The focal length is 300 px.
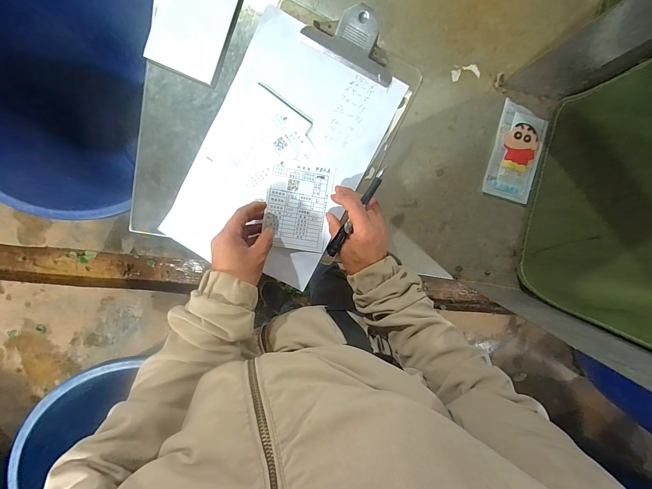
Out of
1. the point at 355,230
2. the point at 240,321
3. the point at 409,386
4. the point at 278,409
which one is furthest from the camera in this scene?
the point at 355,230

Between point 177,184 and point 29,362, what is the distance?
1.374 metres

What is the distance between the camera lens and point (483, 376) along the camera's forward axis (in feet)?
1.074

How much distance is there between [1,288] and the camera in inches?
45.28

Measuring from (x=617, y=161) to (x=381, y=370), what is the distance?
522mm

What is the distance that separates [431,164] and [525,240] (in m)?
0.195

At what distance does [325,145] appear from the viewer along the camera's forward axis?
435 millimetres

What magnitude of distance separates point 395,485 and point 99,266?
143.8cm

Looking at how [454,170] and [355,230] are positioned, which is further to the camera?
[454,170]

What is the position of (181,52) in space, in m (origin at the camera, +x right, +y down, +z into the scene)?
(-0.197, -0.262, 0.408)

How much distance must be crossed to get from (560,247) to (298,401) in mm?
492

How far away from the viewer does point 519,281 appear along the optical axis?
46.8 centimetres

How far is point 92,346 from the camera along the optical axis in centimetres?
120.4

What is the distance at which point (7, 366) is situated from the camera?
3.872ft

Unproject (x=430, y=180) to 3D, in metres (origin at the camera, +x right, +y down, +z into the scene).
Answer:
(0.160, -0.097, 0.454)

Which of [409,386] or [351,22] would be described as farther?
[351,22]

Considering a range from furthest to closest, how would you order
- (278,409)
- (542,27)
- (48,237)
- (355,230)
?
(48,237) > (542,27) > (355,230) > (278,409)

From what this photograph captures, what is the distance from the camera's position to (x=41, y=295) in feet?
3.807

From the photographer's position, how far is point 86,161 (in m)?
0.905

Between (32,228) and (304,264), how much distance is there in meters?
1.301

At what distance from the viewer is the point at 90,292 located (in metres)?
1.177

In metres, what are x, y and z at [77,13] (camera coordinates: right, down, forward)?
(-0.634, -0.590, 0.763)
